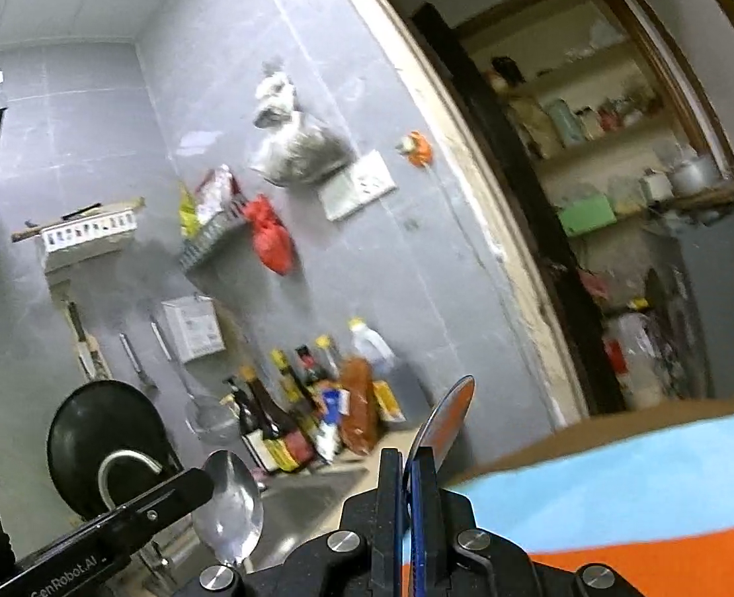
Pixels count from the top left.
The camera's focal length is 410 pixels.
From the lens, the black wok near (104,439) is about 67.7 cm away.
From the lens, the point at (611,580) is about 5.2 cm away.
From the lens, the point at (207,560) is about 62.5 cm away.
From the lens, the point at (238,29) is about 88.2 cm away.
